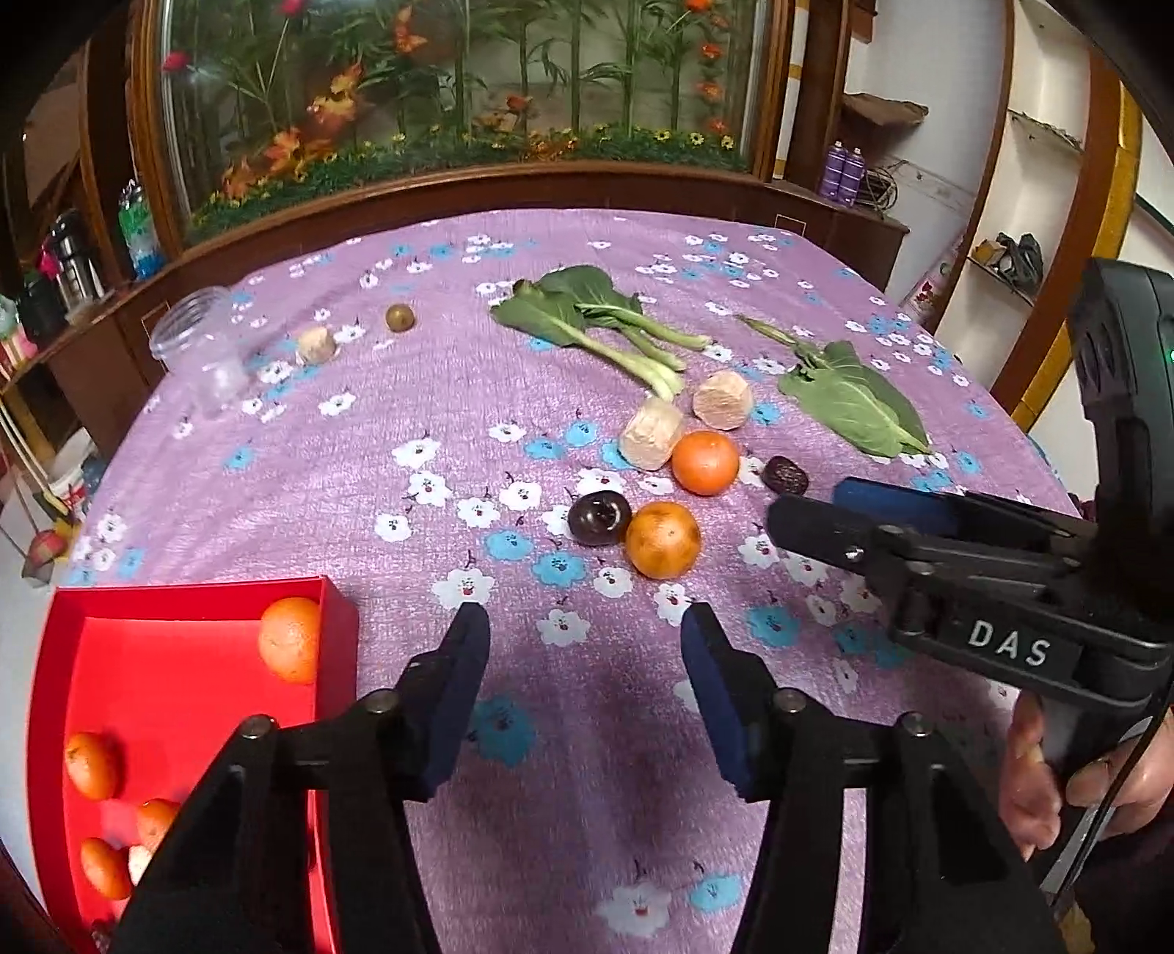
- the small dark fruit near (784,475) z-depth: 22.6 cm
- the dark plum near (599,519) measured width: 2.8 cm
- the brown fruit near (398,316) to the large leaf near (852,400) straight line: 35.1 cm
